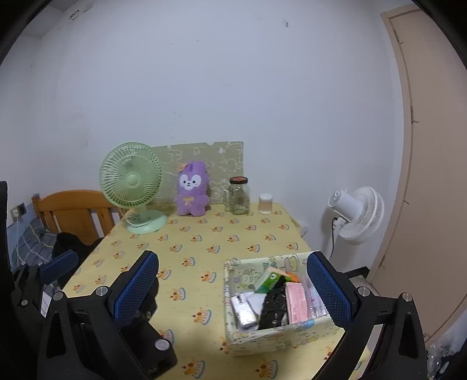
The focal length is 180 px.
How much does the purple plush toy seen at (193, 190) measure along its longest side?
Options: 22.7 centimetres | 36.1 centimetres
22.7 centimetres
Which is further into the scene, the silver packet seen at (244, 311) or the green tissue pack seen at (270, 281)?
Options: the green tissue pack | the silver packet
the green tissue pack
For my depth test, please say which of the fabric bin seen at (263, 336) and the tablecloth seen at (204, 243) is the farther object.
Options: the fabric bin | the tablecloth
the tablecloth
